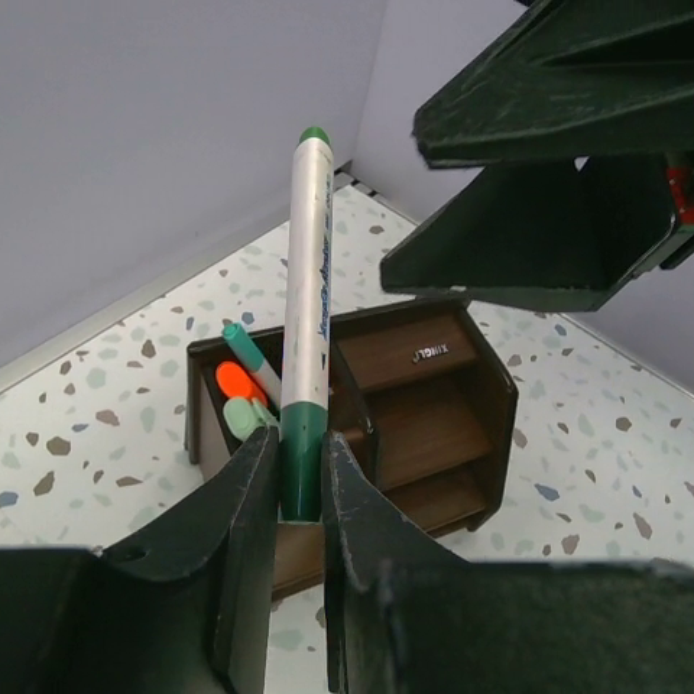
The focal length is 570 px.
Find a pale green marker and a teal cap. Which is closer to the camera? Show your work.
Pale green marker: at (304, 383), depth ≈ 14.9 cm
Teal cap: at (237, 339), depth ≈ 31.2 cm
Comparison: 14.9 < 31.2
Closer: pale green marker
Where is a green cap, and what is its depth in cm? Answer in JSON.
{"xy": [314, 130], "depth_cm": 18.1}
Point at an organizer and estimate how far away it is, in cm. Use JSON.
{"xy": [424, 396], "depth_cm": 39.6}
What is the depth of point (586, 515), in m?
0.462
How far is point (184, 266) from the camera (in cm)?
57.9
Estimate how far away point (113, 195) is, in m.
0.474
